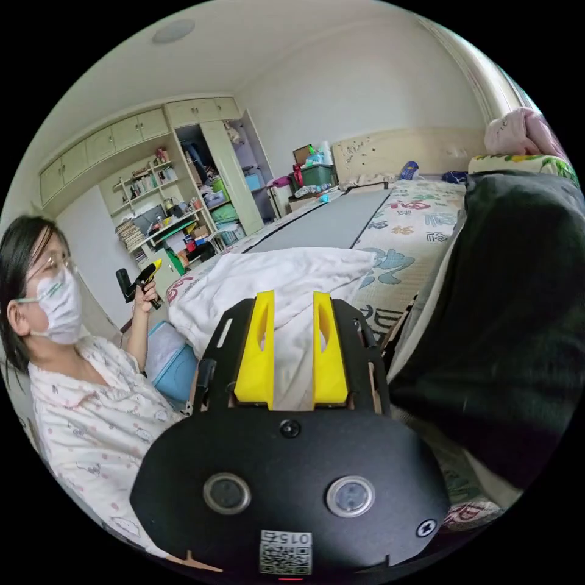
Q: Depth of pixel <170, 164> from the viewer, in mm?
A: about 2003 millimeters
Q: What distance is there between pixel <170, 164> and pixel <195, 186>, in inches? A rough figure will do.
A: about 34 inches
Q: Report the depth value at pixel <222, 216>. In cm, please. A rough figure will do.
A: about 263 centimeters
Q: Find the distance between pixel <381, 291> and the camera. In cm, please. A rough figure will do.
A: about 30 centimeters
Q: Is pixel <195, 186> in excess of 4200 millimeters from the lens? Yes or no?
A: no
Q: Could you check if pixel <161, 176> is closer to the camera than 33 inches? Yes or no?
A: no
